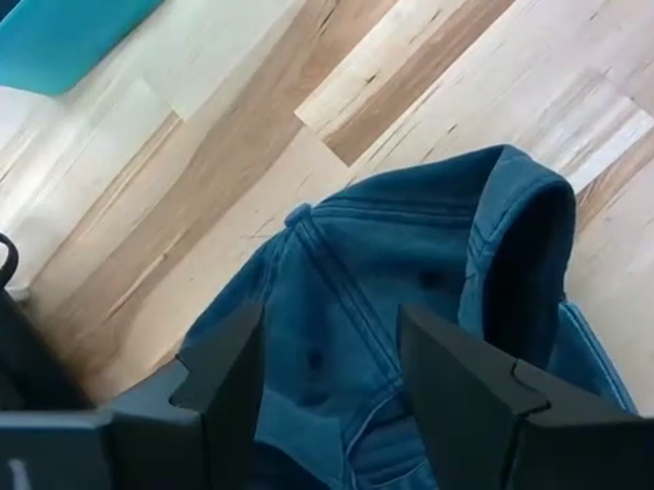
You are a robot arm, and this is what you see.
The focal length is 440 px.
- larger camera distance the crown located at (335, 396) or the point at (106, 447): the crown located at (335, 396)
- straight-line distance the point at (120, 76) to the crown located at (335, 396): 22.6 centimetres
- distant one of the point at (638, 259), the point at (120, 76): the point at (120, 76)
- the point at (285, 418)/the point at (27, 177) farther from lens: the point at (27, 177)
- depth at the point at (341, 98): 24.4 centimetres
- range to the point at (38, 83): 25.7 centimetres
